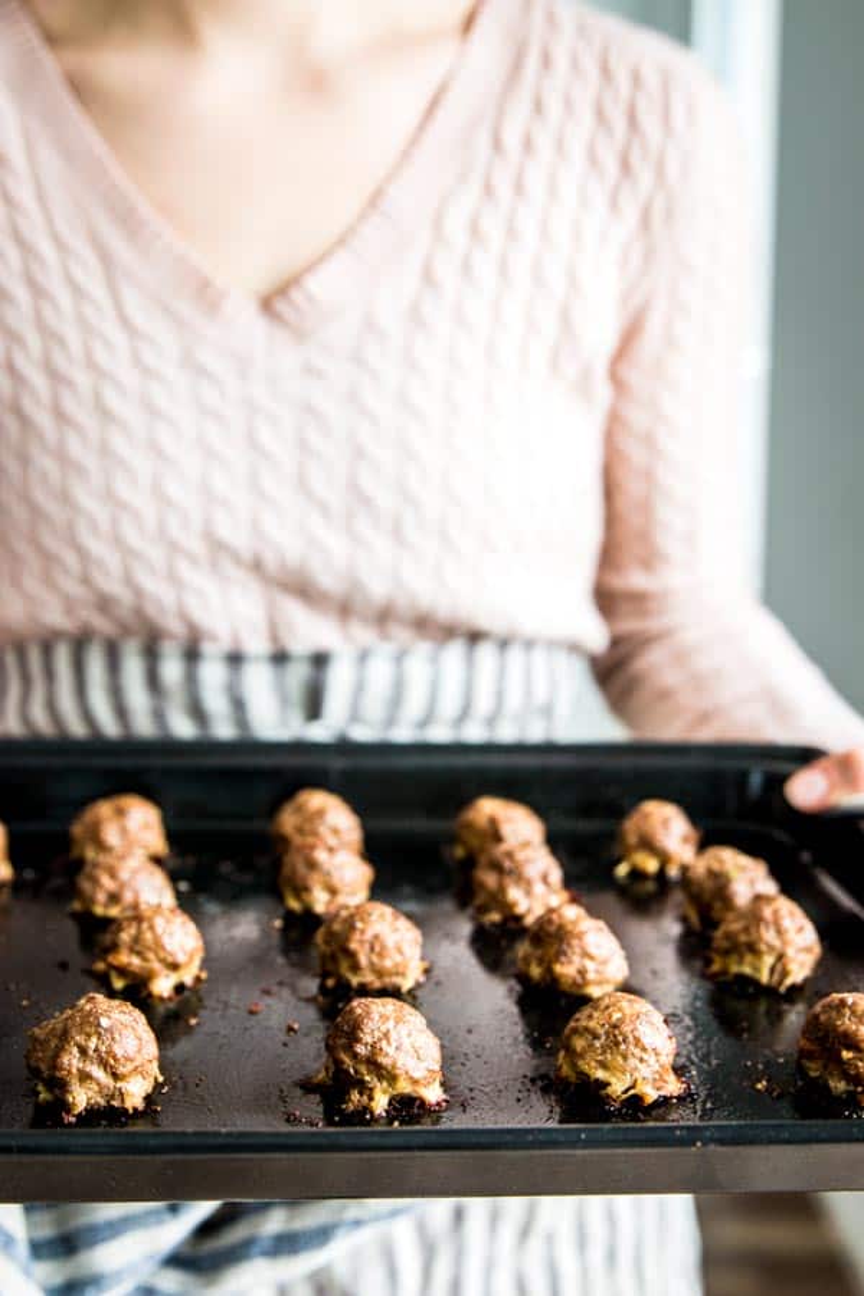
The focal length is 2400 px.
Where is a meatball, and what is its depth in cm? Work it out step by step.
Position in the image: (94, 1057)
Opposite edges: (28, 1063), (157, 1050)
Size in pixels = √((157 − 28)² + (1063 − 1050)²) = 130 px
Actual size ≈ 4.0 cm
Depth = focal length × actual size ÷ size in pixels = 2400 × 4.0 ÷ 130 = 73.8 cm
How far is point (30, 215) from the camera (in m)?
1.051
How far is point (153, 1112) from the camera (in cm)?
74.2
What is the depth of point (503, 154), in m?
1.090
